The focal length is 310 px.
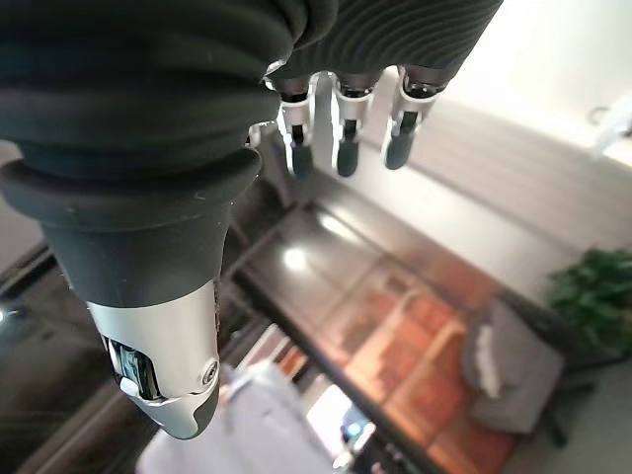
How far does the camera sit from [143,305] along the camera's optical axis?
63mm

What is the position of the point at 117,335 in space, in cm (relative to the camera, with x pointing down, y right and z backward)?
(1.8, -4.0, -6.7)

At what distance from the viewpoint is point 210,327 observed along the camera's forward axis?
0.079 m

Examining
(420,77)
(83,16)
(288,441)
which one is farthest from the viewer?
(288,441)

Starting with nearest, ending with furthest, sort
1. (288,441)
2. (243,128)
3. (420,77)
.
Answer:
(243,128) → (420,77) → (288,441)

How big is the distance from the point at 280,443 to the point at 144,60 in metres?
0.933

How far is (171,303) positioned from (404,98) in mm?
140

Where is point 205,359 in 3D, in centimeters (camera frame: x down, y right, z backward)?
(2.7, -2.4, -7.9)

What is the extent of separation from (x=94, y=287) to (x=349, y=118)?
0.472ft

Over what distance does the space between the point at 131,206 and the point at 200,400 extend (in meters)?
0.055

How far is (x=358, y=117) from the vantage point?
0.536ft

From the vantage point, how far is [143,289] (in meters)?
0.062

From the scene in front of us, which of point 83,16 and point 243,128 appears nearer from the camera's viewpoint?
point 83,16

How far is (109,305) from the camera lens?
0.207 ft

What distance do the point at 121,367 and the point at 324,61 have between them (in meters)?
0.098

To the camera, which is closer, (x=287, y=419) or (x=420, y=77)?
(x=420, y=77)

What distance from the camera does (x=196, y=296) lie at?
0.069 m

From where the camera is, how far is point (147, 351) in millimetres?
68

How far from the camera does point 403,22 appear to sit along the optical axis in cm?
7.7

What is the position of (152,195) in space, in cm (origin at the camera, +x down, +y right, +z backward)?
(-1.0, -2.5, -5.2)

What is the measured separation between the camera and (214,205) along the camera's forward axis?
6.1cm

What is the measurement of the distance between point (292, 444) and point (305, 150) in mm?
867

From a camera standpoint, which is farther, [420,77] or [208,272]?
[420,77]
